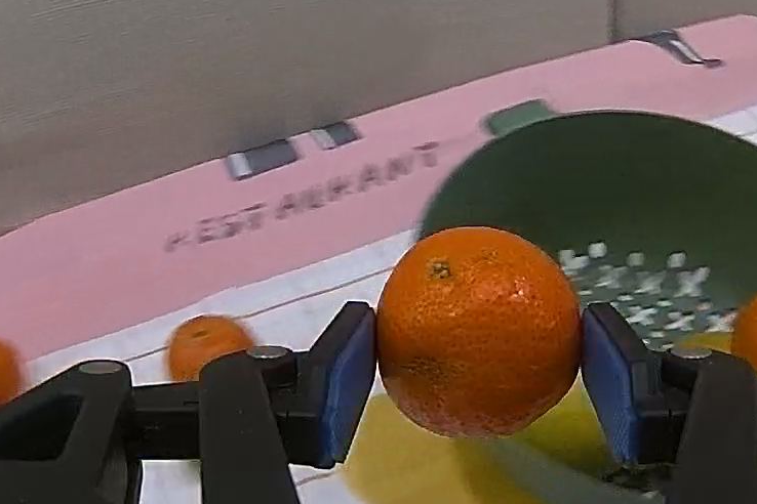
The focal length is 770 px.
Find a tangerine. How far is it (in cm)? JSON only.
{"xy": [479, 312], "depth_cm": 13.5}
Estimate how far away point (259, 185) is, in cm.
43.1
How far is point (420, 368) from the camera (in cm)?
13.6
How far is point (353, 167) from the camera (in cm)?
44.7
